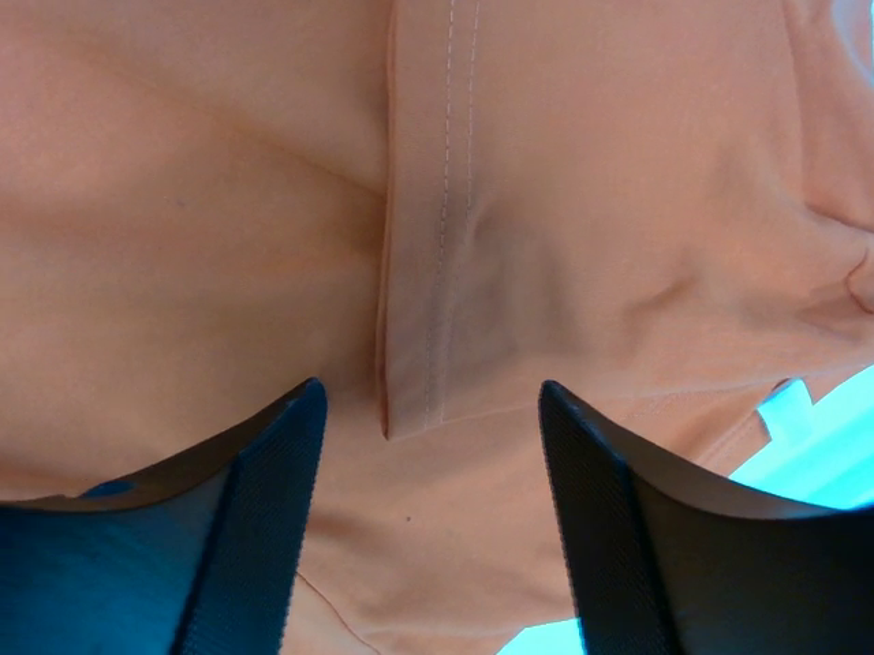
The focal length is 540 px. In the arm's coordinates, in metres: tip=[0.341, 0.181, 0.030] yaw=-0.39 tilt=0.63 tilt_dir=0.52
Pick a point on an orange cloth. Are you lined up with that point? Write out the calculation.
Orange cloth: pixel (429, 205)
Going straight down, the gripper lands at: (415, 375)
Gap right in the image ≈ 0.005 m
Gap up in the image ≈ 0.049 m
Image right, in the arm's axes = (cos(yaw), sin(yaw)) = (cos(-0.39), sin(-0.39)) = (0.925, -0.380)
Image up, in the arm's axes = (-sin(yaw), cos(yaw)) = (0.380, 0.925)
Move = gap right × image right + gap up × image up = 0.005 × (0.925, -0.380) + 0.049 × (0.380, 0.925) = (0.023, 0.043) m
Goal = tip + move = (0.341, 0.181) + (0.023, 0.043) = (0.364, 0.224) m
Length of the move = √(0.023² + 0.043²) = 0.049 m
Lined up (within 0.02 m)? 0.049 ≥ 0.02, so no
